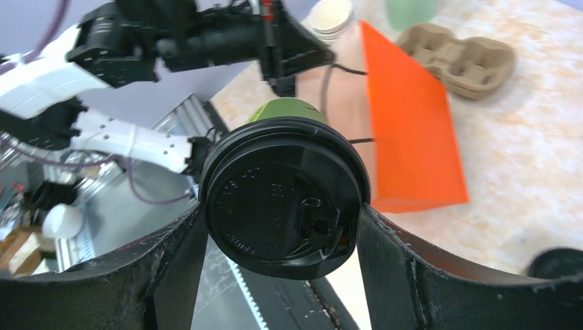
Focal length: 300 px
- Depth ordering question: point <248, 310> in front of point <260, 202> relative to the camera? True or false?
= false
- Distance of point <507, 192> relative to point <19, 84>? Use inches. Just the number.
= 29.1
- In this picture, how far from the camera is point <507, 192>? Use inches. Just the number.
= 20.0
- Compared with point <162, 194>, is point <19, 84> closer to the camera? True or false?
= true
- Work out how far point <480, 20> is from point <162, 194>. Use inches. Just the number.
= 34.0
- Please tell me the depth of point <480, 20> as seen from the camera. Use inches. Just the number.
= 25.1
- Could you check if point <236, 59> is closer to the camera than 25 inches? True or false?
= true
